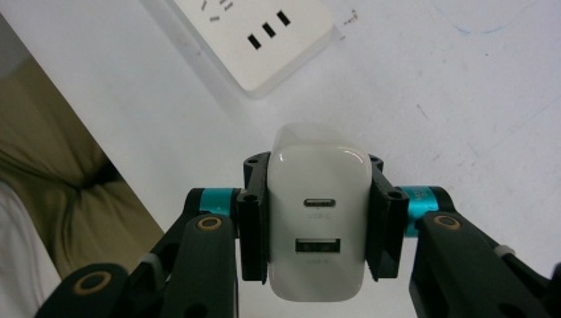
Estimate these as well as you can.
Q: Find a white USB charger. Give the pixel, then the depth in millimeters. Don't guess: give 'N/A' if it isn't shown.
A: (319,219), 89 millimeters
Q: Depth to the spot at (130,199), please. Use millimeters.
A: Approximately 390 millimeters.
